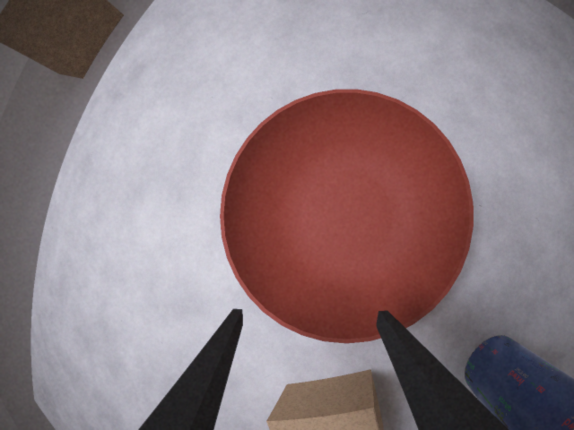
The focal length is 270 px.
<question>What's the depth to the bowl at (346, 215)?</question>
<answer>~7.8 inches</answer>
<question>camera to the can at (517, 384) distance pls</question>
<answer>~3.7 inches</answer>
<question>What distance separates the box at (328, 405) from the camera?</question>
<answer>~5.8 inches</answer>
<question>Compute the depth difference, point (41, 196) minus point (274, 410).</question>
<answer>~47.2 inches</answer>
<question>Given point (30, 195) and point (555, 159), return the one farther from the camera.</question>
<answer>Point (30, 195)</answer>
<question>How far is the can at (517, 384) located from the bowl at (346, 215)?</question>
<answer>~6.7 inches</answer>
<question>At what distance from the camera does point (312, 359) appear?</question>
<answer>~7.7 inches</answer>
